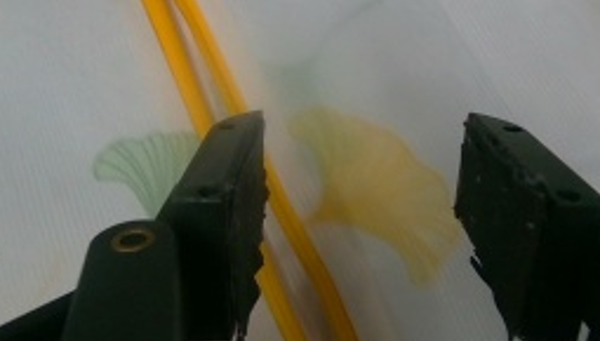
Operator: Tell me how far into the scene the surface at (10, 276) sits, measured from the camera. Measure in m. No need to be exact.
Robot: 0.14 m
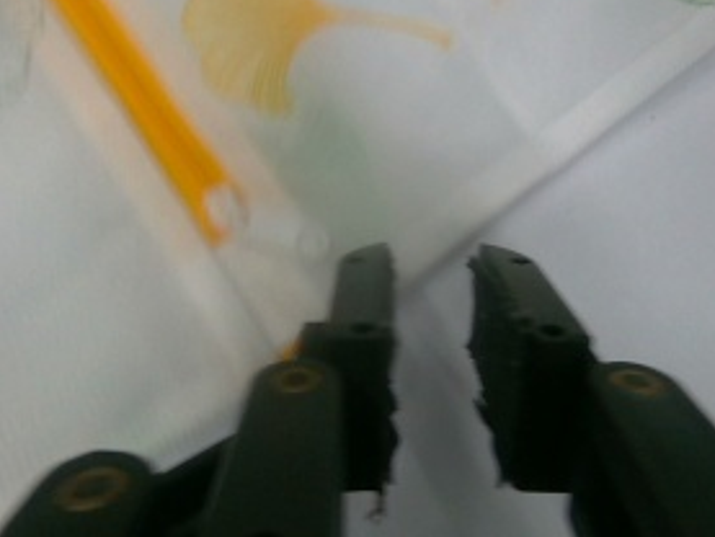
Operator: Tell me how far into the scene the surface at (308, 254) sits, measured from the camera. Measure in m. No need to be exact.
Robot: 0.11 m
